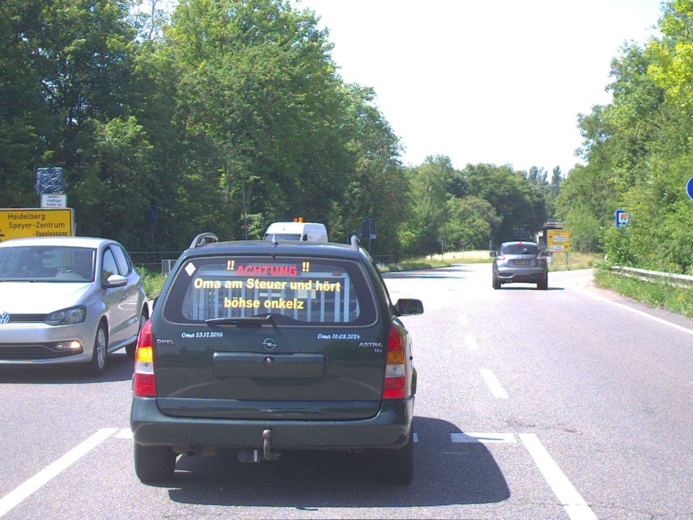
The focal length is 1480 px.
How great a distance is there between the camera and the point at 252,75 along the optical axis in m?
74.4

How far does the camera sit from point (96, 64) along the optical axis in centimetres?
6499

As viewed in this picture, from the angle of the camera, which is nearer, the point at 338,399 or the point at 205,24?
the point at 338,399

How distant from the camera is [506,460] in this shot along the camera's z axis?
396 inches

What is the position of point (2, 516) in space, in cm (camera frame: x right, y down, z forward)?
(-182, 135, 789)

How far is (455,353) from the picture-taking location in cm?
1878

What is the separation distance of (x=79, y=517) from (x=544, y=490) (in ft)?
9.08

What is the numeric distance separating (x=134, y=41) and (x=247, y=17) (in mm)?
14041

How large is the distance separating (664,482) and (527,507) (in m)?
1.16

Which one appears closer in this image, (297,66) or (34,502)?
(34,502)

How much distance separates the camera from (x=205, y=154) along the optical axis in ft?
232

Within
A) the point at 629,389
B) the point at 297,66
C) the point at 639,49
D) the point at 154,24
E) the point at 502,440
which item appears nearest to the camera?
the point at 502,440

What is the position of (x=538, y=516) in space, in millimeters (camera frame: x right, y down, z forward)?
(1043, 1381, 8054)

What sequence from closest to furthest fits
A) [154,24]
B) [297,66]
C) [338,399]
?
1. [338,399]
2. [154,24]
3. [297,66]

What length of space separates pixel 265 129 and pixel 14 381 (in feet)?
204

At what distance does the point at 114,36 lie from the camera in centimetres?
6461

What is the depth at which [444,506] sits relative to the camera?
8320 mm

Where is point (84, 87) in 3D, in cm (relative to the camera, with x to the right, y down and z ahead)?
(-1137, -744, 6457)

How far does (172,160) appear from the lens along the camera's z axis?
225 feet

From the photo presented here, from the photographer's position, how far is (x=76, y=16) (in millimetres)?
63726

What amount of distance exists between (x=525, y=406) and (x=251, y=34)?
63471 millimetres

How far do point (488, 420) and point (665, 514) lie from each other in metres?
4.06

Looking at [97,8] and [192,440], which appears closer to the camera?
[192,440]
